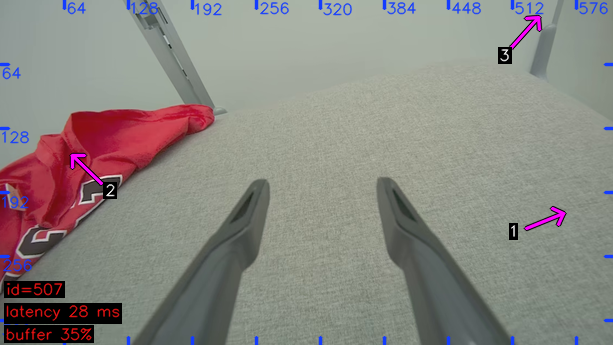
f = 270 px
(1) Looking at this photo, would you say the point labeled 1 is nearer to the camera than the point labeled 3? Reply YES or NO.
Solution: YES
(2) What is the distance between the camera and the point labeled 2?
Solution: Its depth is about 303 millimetres.
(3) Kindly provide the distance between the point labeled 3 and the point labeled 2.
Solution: About 1040 millimetres, straight-line.
